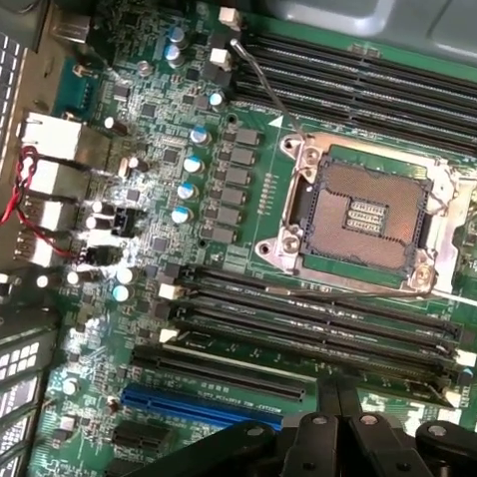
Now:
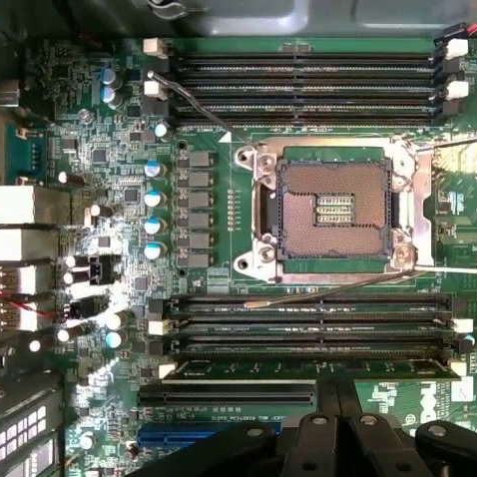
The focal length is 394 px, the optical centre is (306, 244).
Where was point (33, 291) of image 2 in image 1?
[54, 227]
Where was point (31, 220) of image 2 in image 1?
[71, 157]
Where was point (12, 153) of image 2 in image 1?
[65, 87]
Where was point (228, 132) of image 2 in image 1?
[280, 117]
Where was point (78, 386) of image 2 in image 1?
[73, 331]
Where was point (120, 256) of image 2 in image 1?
[145, 213]
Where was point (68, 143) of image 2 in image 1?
[120, 90]
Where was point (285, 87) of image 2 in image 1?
[346, 86]
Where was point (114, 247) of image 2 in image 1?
[141, 203]
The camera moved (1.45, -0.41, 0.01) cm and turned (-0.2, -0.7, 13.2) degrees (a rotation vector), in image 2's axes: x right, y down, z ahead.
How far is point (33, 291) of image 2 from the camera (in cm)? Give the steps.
Same point in image 1: (54, 227)
Lens distortion: small
Corrected for the turn = (54, 227) rotated by (0.2, 0.7, -13.2) degrees = (63, 283)
Disparity in x = 63 − 33 = 30 px
Pixels from centre = 63 − 306 = -243 px
Depth = (focal length × move right − pixels from centre × move ahead) / disparity = (394 × 1.45 − (-243) × 0.01) / 30 = (571.3 − (-2.43)) / 30 = 573.73 / 30 = 19.1 cm
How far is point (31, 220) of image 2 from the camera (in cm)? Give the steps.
Same point in image 1: (71, 157)
Lens distortion: small
Corrected for the turn = (71, 157) rotated by (0.2, 0.7, -13.2) degrees = (64, 211)
Disparity in x = 64 − 31 = 33 px
Pixels from centre = 64 − 306 = -242 px
Depth = (focal length × move right − pixels from centre × move ahead) / disparity = (394 × 1.45 − (-242) × 0.01) / 33 = (571.3 − (-2.42)) / 33 = 573.72 / 33 = 17.4 cm
